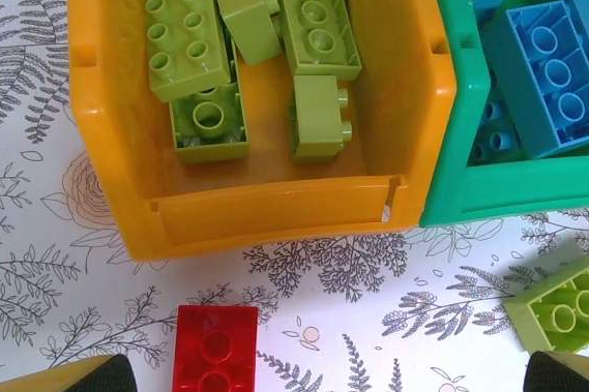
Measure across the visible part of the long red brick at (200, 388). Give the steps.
Actual size ≈ 3.1 cm
Endpoints: (172, 387), (253, 391)
Apparent size = √((253 - 172)² + (391 - 387)²) = 81 px
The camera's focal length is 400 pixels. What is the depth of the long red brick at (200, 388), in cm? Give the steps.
Depth = focal length · actual size / apparent size = 400 · 3.1 / 81 = 15.3 cm
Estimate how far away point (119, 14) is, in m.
0.139
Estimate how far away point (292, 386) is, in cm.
18.5
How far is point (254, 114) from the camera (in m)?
0.202
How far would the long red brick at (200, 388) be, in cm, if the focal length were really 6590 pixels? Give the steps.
Depth = focal length · actual size / apparent size = 6590 · 3.1 / 81 = 252.2 cm
